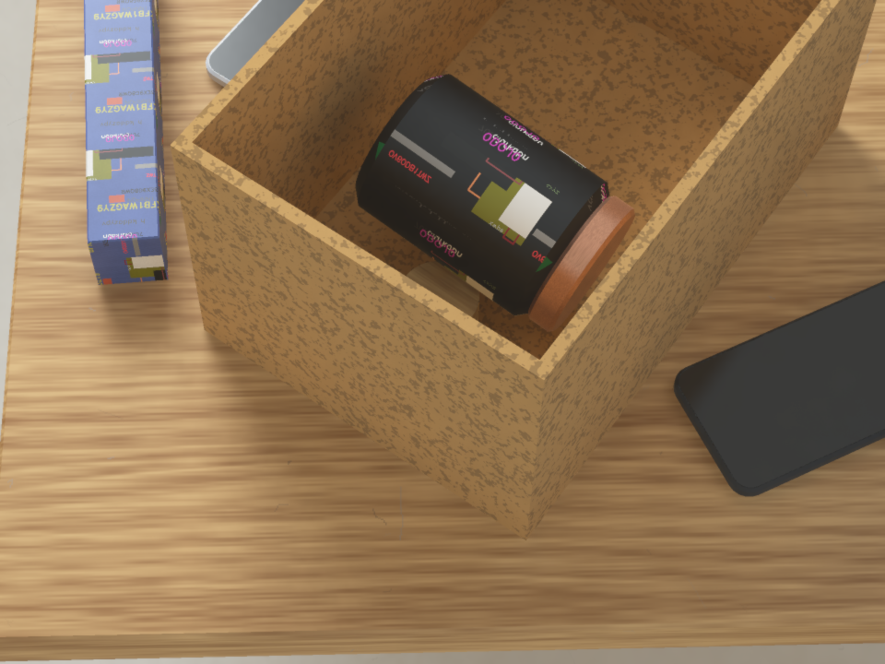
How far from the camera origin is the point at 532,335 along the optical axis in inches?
42.70

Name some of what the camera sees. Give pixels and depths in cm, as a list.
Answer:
- jar [492, 201]: 100.4 cm

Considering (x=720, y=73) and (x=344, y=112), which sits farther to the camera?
(x=720, y=73)

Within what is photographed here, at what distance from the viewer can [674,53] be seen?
1.17 meters

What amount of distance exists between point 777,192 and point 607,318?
219 mm

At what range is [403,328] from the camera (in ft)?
3.06

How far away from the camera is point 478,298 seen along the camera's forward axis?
1056 mm

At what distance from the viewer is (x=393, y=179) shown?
1016mm

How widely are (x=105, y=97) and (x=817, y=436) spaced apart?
0.40m

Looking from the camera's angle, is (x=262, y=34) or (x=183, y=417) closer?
(x=183, y=417)

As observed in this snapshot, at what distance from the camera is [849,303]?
3.573 ft

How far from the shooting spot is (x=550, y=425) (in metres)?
0.94

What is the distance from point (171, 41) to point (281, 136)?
0.18 meters

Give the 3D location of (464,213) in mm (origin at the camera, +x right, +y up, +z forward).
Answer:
(10, 56, 1008)

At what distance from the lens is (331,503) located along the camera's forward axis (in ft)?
3.42

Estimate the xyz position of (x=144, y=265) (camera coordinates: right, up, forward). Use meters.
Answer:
(-0.153, 0.034, 1.086)

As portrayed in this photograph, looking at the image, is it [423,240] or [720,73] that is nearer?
[423,240]

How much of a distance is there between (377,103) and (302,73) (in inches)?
4.24
